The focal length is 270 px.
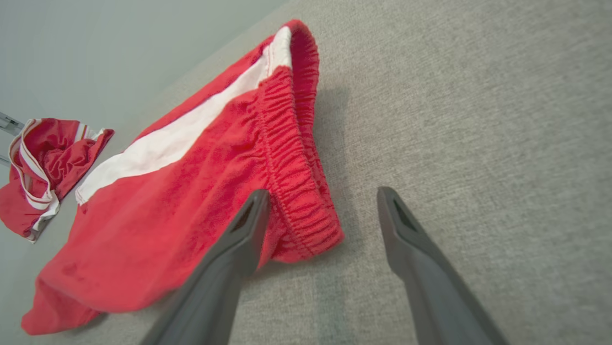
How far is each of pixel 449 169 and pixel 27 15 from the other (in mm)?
907

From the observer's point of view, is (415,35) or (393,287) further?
(415,35)

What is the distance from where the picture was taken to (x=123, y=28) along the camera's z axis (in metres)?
0.63

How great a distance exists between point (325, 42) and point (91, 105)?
86.9 centimetres

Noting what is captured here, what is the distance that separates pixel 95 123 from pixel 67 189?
54.3cm

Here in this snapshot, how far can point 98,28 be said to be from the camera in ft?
2.06

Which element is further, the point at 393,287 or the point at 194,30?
the point at 194,30

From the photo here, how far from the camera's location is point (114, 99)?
776 mm

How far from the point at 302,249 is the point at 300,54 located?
0.10 m

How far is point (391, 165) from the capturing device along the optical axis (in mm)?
121

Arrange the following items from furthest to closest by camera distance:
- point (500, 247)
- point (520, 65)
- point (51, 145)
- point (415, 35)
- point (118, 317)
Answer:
point (51, 145) → point (118, 317) → point (415, 35) → point (520, 65) → point (500, 247)

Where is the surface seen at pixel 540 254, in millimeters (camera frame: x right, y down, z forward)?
(72, 25, 80)

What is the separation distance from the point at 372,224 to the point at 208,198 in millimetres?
86

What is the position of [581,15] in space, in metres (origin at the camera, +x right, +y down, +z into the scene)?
(0.114, -0.065, 0.104)

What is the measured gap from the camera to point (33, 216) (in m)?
0.40

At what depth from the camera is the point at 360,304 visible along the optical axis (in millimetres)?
102

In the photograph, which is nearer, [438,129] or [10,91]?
[438,129]

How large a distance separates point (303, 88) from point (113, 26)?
2.353 ft

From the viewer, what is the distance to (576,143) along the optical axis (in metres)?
0.09

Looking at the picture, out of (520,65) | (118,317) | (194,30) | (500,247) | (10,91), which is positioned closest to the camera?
(500,247)

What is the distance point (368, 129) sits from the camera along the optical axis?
13.7 centimetres

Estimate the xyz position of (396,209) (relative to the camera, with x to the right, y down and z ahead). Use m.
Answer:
(0.031, 0.013, 0.092)

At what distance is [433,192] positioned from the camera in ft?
0.35
